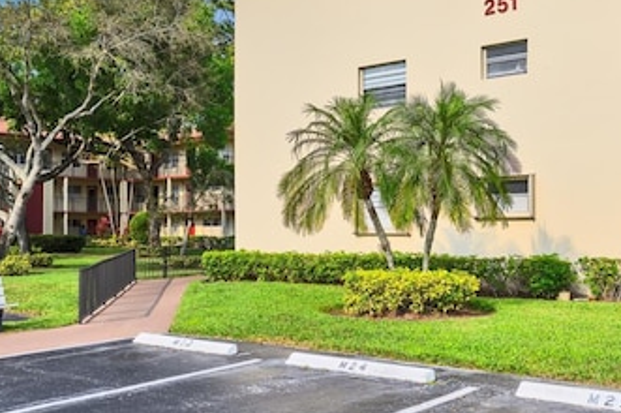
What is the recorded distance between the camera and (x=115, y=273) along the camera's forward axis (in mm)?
16420

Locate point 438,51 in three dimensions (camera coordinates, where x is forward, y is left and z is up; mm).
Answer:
(17941, -2969, 3619)

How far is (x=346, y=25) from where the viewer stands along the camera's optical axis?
1956 centimetres

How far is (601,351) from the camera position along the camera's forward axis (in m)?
9.02

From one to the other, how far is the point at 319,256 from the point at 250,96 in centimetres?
569

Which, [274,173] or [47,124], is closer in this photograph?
[274,173]

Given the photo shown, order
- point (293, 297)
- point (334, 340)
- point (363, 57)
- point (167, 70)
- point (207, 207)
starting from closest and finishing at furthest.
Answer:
1. point (334, 340)
2. point (293, 297)
3. point (363, 57)
4. point (167, 70)
5. point (207, 207)

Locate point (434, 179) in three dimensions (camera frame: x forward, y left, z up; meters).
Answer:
(12.92, -2.08, 0.46)

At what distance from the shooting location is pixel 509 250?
54.2ft

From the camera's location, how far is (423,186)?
12.9 meters

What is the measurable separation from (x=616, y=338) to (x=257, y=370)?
4645mm

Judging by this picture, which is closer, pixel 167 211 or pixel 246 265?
pixel 246 265

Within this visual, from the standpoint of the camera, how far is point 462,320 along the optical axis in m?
11.8

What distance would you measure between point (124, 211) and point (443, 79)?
4340 centimetres

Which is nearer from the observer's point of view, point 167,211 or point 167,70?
point 167,70

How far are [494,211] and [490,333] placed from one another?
3.51 metres

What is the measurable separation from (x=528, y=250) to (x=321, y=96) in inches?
269

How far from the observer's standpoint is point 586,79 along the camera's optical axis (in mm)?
15787

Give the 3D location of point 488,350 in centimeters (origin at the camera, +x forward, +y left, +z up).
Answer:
(934, -216, -175)

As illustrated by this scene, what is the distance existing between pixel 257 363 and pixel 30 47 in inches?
704

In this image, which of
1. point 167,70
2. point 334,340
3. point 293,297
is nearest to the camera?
point 334,340

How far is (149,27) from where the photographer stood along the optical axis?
24.7 meters

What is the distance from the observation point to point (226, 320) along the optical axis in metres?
12.1
